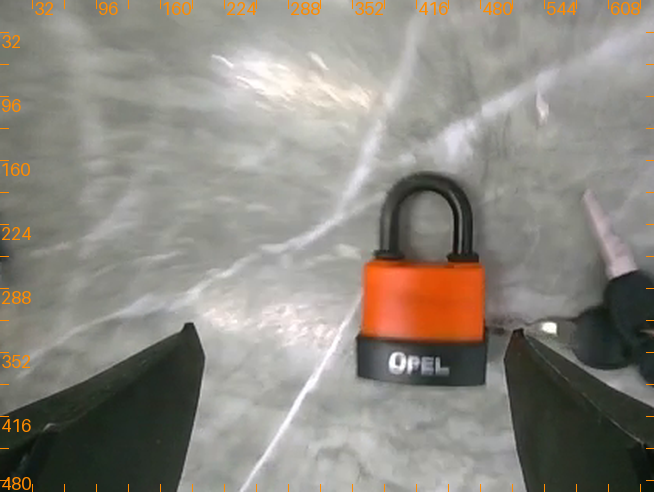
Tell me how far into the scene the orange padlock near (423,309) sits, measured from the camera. approx. 20.5 cm
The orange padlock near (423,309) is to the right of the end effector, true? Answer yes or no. yes
